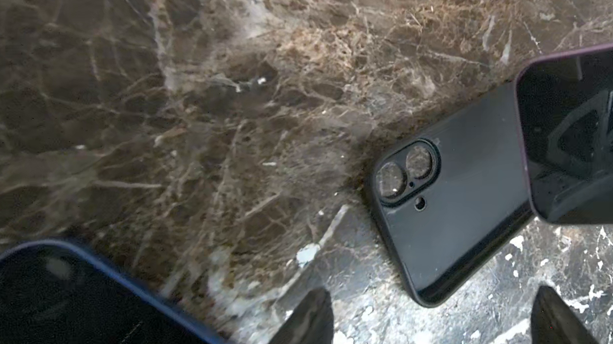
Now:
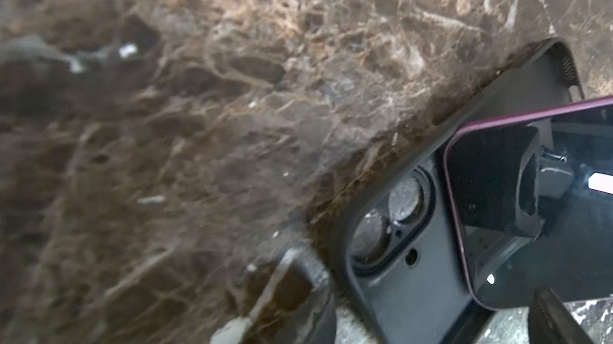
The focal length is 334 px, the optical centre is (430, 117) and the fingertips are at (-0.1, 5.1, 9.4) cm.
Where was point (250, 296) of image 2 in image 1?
[319, 231]
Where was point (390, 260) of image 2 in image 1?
[404, 201]
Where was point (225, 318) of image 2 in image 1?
[305, 242]
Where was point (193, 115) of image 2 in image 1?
[292, 117]
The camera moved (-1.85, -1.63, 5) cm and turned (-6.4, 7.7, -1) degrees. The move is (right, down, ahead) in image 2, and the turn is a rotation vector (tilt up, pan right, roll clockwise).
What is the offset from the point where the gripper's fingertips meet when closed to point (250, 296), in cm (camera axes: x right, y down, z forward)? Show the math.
In image 1: (319, 231)
Lens distortion: small
With the camera's turn undone = (319, 231) rotated by (6.4, -7.7, 1) degrees = (269, 193)
Shift in y = 193 - 296 = -103 px
Pixels from centre = 193 - 117 = 76 px
Depth = (focal length * move down - pixels from centre * move ahead) / shift = (334 * (-1.63) - 76 * 5) / (-103) = (-544.42 - 380) / (-103) = -924.42 / (-103) = 9.0 cm
Right of the camera: about -4.8 cm
Down from the camera: about 4.5 cm
Offset = (right, down, depth) - fingertips = (-4.8, 4.5, 9.0) - (-0.1, 5.1, 9.4) = (-4.7, -0.6, -0.4) cm
Is that point where the fingertips would close? maybe
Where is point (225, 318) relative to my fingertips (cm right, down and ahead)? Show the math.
In image 1: (305, 242)
Lens distortion: small
With the camera's turn undone = (305, 242) rotated by (6.4, -7.7, 1) degrees = (254, 205)
Shift in y = 205 - 318 = -113 px
Pixels from centre = 205 - 117 = 88 px
Depth = (focal length * move down - pixels from centre * move ahead) / shift = (334 * (-1.63) - 88 * 5) / (-113) = (-544.42 - 440) / (-113) = -984.42 / (-113) = 8.7 cm
Right of the camera: about -5.3 cm
Down from the camera: about 4.9 cm
Offset = (right, down, depth) - fingertips = (-5.3, 4.9, 8.7) - (-0.1, 5.1, 9.4) = (-5.2, -0.2, -0.7) cm
Is that point where the fingertips would close? no
